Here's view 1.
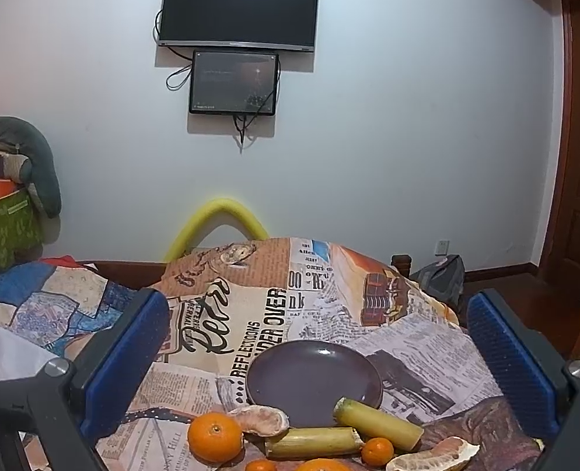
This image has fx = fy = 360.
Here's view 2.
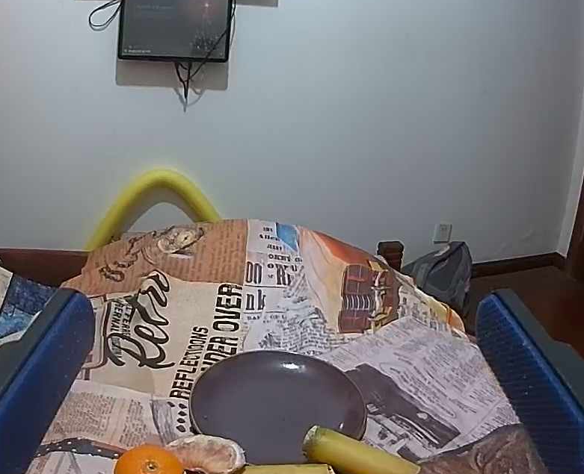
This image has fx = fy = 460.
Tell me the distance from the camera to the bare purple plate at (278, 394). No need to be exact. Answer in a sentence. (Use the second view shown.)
I'd estimate 0.53 m.

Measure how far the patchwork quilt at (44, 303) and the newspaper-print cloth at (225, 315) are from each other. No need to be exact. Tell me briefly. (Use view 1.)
Looks like 0.61 m.

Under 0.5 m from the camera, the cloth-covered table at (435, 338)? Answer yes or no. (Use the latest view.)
no

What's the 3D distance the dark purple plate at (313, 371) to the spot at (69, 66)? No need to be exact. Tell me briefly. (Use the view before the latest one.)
Approximately 1.74 m.

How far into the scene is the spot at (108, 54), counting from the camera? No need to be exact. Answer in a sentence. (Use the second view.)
The spot at (108, 54) sits about 1.46 m away.

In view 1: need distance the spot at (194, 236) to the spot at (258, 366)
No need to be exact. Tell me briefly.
Roughly 1.30 m in a straight line.

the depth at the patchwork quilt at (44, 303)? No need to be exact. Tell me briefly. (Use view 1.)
About 0.87 m from the camera.

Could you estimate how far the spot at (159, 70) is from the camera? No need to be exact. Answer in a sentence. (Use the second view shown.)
It's roughly 1.53 m from the lens.

